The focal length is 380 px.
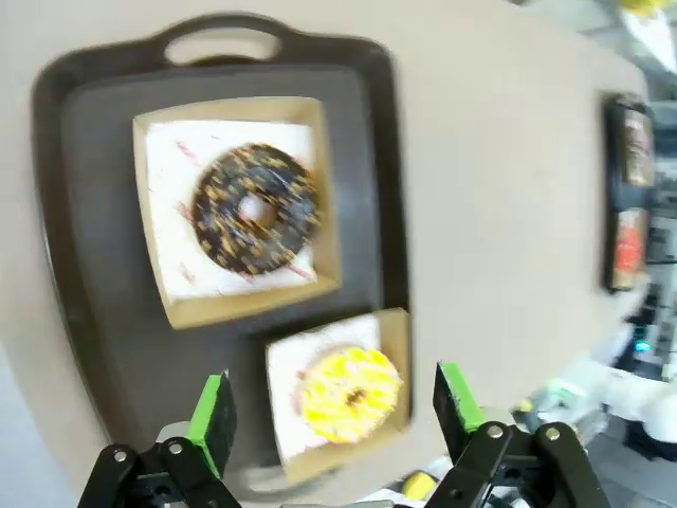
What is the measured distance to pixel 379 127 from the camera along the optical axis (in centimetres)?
32.0

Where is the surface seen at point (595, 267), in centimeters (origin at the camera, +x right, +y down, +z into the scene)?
(46.4, 1.5, 58.4)

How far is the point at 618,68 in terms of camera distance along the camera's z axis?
567 millimetres

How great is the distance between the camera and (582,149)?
50.8 cm

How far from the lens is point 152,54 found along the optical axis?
223 mm

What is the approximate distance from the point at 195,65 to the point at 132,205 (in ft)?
0.38

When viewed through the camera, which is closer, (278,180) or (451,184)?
(278,180)

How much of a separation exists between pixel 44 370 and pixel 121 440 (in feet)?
0.28

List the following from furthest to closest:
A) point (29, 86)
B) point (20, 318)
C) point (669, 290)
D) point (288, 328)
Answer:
point (669, 290) > point (288, 328) > point (20, 318) > point (29, 86)

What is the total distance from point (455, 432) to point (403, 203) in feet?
0.79

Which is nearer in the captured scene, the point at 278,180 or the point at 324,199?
the point at 278,180

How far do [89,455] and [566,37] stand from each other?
2.655ft

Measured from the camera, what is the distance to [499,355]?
1.561ft

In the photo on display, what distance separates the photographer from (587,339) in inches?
24.37

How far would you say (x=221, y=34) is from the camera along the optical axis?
250mm

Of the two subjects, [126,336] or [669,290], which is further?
[669,290]

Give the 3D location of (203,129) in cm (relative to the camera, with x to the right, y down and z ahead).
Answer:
(-9.9, -9.4, 25.7)

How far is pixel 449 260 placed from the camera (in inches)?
15.74

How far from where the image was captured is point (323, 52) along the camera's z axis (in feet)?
0.93

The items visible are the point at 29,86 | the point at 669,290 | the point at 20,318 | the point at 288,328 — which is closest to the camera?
the point at 29,86

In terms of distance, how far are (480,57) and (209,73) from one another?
11.90 inches

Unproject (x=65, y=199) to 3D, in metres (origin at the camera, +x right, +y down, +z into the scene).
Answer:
(-0.195, -0.042, 0.221)

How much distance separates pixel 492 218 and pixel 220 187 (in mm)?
315
